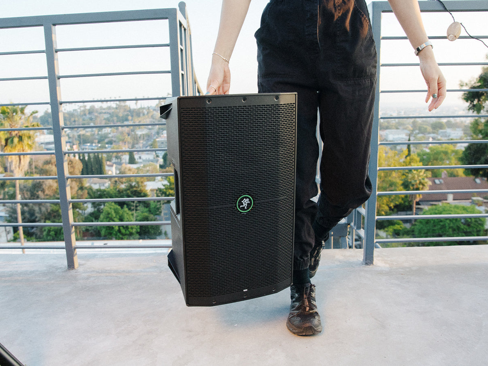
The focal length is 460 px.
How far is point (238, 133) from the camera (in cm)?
122.4
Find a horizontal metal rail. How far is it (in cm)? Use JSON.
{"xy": [467, 116], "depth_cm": 214.1}
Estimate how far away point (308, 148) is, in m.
1.513
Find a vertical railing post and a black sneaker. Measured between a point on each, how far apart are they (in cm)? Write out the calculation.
Vertical railing post: at (59, 145), depth ≈ 209.1 cm
Black sneaker: at (303, 311), depth ≈ 157.8 cm
Difference across the image ≈ 119.7 cm
Depth difference = 209.1 − 157.8 = 51.3 cm
Total distance = √(difference across the image² + depth difference²) = √(119.7² + 51.3²) = 130.2 cm
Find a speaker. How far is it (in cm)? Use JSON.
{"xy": [231, 194], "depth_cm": 126.2}
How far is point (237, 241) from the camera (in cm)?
130.7
